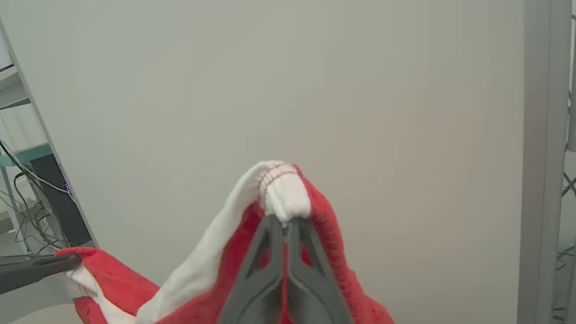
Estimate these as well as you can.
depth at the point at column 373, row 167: 16.5 inches
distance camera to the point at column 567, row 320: 14.5 inches
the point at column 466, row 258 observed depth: 15.5 inches
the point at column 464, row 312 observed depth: 16.4 inches
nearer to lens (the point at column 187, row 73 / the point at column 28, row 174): the point at column 187, row 73
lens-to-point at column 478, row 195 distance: 14.4 inches
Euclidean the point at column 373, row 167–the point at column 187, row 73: 12.1 inches
